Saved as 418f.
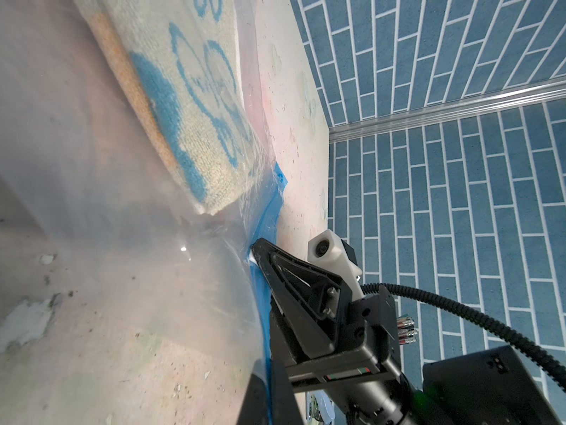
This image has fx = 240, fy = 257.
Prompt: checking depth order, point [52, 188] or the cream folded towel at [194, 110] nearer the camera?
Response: Point [52, 188].

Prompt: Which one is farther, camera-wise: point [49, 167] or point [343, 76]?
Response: Point [343, 76].

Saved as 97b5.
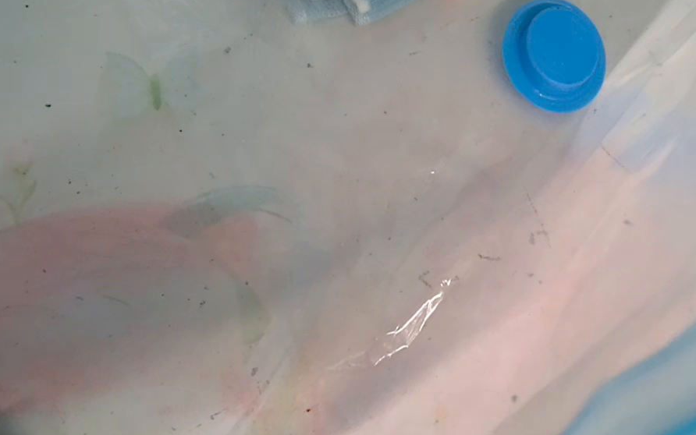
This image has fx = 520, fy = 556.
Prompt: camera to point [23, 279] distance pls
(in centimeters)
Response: 24.3 cm.

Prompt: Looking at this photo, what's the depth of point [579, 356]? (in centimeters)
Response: 21.2 cm.

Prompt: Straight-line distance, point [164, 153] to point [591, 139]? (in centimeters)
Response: 19.5 cm.

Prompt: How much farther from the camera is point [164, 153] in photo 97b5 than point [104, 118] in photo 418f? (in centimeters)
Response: 13.4 cm.

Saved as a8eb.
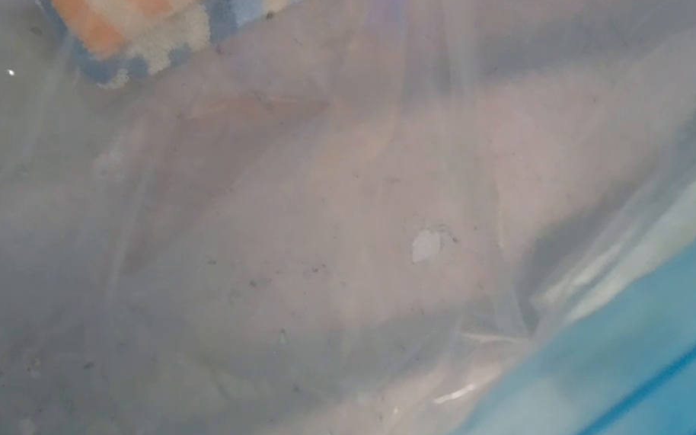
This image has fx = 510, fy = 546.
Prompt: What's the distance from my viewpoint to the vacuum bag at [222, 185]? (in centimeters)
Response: 18.5 cm.

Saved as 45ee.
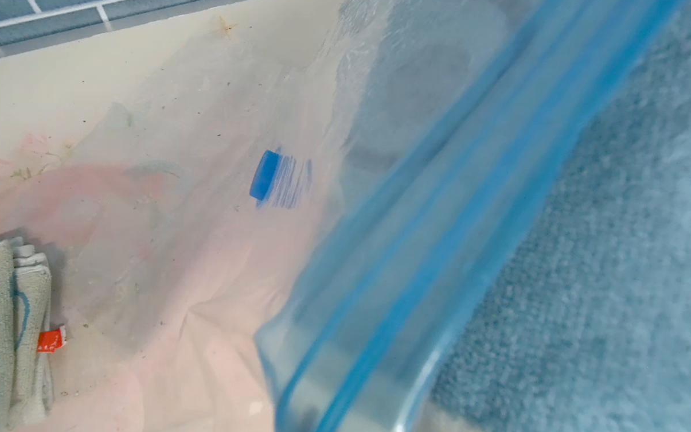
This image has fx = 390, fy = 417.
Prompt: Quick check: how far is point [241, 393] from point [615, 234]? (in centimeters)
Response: 28.9 cm.

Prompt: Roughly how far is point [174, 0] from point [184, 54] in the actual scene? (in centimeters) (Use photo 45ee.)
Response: 8.6 cm.

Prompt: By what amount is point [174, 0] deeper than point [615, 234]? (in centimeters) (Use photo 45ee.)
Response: 35.5 cm.

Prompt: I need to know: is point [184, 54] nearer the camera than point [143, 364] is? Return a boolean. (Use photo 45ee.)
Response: False

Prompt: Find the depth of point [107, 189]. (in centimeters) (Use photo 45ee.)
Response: 33.4 cm.

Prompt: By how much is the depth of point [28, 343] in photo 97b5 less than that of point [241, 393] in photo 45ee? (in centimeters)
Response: 6.3 cm.

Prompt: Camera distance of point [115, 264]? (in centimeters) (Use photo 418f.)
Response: 11.8 cm.

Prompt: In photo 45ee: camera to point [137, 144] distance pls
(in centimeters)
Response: 35.3 cm.

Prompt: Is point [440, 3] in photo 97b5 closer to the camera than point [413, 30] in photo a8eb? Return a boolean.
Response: False

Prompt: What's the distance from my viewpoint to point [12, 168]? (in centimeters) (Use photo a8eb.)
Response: 18.1 cm.

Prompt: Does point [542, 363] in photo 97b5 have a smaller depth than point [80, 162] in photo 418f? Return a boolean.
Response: False

